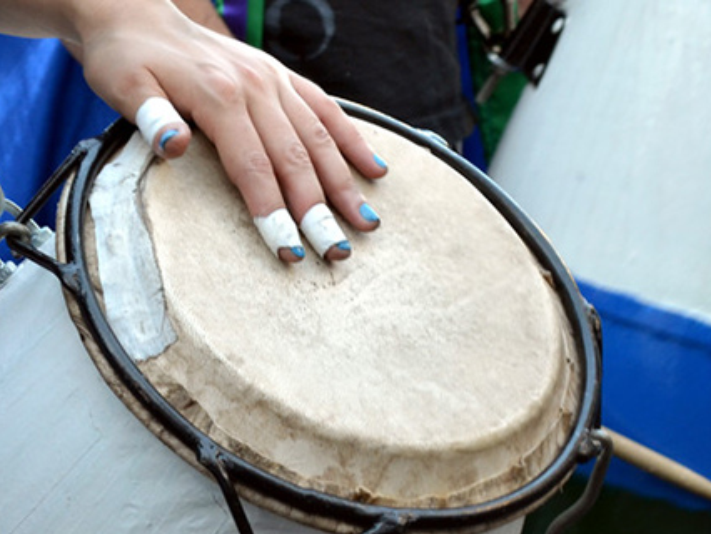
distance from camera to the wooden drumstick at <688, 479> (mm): 1129
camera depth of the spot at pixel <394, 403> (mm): 829
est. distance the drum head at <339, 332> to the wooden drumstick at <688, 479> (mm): 367
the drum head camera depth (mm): 845
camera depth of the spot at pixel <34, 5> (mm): 936
